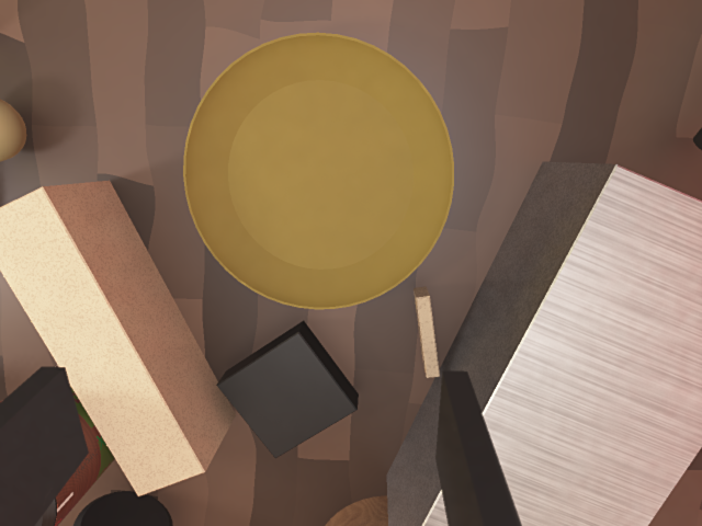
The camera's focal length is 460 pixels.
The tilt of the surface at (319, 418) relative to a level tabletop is 0 deg.
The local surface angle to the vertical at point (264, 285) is 50 deg.
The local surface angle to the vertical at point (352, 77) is 61 deg.
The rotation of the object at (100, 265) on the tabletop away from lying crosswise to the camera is 66 deg.
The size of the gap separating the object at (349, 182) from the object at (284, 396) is 15 mm.
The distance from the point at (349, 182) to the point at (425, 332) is 106 mm.
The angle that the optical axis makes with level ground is 77 deg.
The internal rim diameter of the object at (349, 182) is 161 mm.
